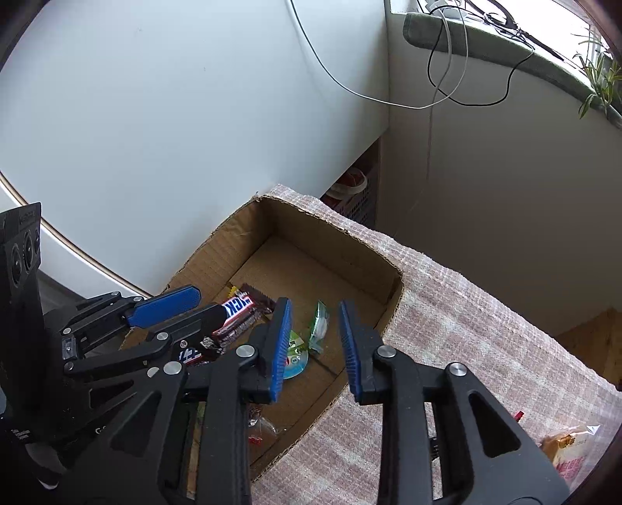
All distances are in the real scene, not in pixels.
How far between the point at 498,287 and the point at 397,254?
665 millimetres

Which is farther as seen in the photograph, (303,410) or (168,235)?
(168,235)

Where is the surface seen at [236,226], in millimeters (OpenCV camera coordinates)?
(-75, -19, 231)

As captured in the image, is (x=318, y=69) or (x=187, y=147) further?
(x=318, y=69)

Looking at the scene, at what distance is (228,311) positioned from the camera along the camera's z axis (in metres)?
0.216

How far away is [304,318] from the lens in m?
0.217

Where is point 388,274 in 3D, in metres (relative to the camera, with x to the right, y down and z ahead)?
(0.058, 0.022, 0.177)

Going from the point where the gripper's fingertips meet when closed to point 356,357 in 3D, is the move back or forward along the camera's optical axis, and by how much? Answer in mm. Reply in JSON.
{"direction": "back", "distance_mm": 52}

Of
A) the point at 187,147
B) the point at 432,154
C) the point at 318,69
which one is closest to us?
the point at 187,147

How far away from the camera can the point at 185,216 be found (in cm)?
24.8

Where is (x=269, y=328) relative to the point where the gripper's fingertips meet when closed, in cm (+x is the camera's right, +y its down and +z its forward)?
(-1.9, -0.3, -3.6)

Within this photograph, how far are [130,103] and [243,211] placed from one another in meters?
0.158

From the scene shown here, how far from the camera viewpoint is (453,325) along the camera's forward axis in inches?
7.40

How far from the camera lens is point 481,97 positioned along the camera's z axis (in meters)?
0.308

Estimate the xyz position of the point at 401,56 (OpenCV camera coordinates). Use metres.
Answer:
(0.186, -0.393, 0.357)

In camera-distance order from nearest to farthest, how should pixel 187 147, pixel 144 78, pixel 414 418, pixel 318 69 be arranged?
pixel 414 418 → pixel 144 78 → pixel 187 147 → pixel 318 69

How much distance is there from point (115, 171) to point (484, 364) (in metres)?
0.384

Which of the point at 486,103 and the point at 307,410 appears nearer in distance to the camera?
the point at 307,410

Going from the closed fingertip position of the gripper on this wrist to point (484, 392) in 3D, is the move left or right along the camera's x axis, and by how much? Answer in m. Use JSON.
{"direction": "right", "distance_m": 0.053}

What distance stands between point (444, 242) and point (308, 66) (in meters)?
0.631

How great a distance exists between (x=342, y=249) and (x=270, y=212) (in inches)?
3.43

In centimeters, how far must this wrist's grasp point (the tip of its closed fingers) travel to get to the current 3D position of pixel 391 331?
11.0

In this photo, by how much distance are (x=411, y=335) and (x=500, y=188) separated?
1.514 ft

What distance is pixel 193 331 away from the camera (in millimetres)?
117

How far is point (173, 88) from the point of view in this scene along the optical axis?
16.0 cm

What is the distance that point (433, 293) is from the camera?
207 millimetres

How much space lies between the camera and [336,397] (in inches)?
5.00
